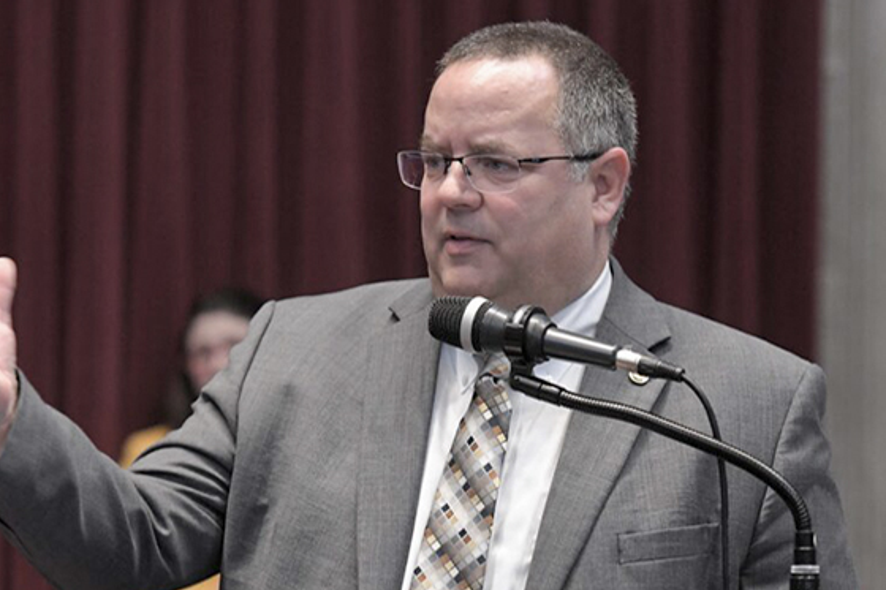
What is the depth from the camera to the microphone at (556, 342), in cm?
352.1
